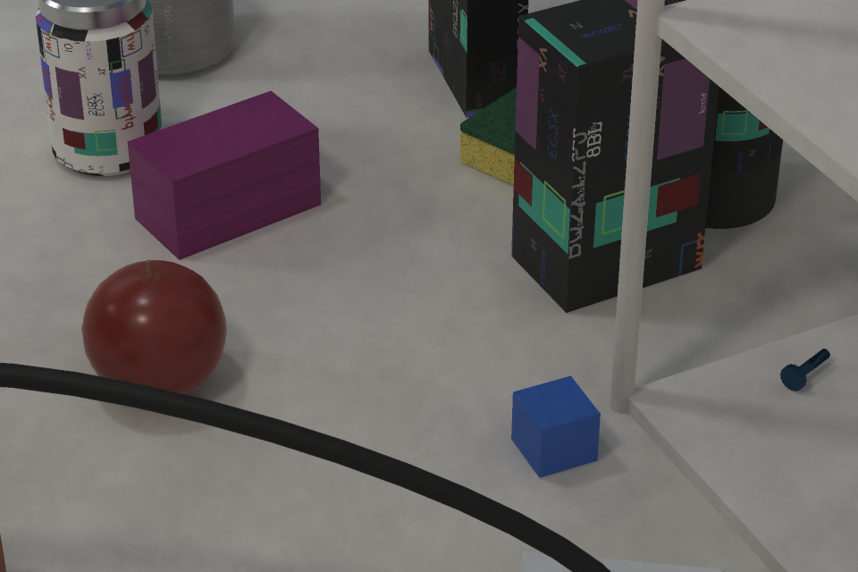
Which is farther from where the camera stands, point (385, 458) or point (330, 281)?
point (330, 281)

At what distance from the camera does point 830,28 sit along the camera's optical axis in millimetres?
956

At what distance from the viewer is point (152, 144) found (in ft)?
3.996

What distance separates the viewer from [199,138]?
1.224m

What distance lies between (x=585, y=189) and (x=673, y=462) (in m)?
0.160

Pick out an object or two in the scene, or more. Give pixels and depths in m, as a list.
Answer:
- block (224, 173): 1.207 m
- bolt (798, 374): 1.098 m

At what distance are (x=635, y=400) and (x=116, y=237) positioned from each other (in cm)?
33.7

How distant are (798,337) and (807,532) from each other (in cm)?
15.7

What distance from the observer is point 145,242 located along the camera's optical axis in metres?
1.233

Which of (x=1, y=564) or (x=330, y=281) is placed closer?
(x=1, y=564)

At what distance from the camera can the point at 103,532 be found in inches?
40.63

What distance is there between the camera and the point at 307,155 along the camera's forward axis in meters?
1.238

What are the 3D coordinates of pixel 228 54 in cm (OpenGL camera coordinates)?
(-13.6, 15.6, -141.1)

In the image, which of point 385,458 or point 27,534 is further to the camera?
point 27,534

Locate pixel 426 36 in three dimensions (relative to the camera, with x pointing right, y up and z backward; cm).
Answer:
(-0.2, 17.2, -143.2)

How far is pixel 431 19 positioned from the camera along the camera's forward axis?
4.571ft

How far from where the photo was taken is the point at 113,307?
1076 millimetres

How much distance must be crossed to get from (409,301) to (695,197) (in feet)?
0.565
